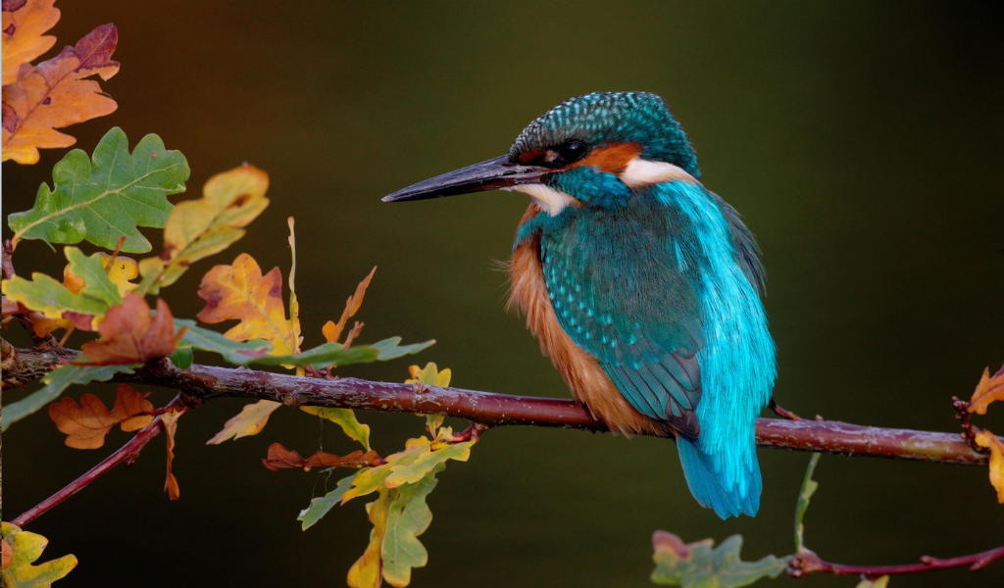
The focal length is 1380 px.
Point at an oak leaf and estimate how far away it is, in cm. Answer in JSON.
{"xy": [106, 196], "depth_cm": 28.2}
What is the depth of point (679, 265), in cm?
37.4
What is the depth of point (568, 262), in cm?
38.4
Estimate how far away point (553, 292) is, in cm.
38.7
